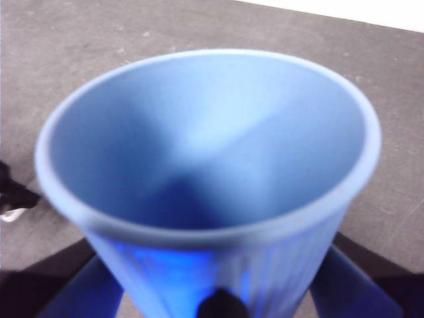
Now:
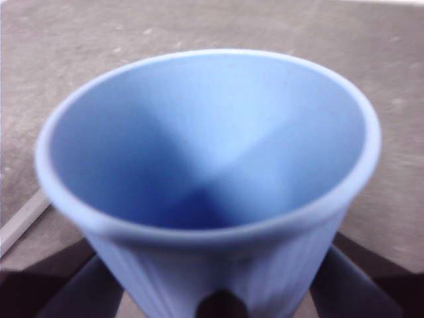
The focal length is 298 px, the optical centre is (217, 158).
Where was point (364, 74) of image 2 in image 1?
hidden
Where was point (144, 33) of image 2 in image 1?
[142, 35]
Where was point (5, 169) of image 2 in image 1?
hidden
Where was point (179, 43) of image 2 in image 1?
[174, 47]
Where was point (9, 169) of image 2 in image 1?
hidden
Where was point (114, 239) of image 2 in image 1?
on the gripper
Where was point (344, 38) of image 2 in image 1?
[307, 51]
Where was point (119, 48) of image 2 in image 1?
[122, 48]
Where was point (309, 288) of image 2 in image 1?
on the gripper
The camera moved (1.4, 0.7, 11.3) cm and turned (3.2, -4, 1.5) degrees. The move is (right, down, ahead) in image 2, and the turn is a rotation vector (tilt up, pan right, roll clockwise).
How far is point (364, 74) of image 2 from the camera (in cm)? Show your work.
In image 1: hidden, so can't triangulate
Estimated depth ≈ 40.0 cm
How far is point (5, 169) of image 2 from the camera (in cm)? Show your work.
In image 1: hidden, so can't triangulate
Estimated depth ≈ 34.7 cm
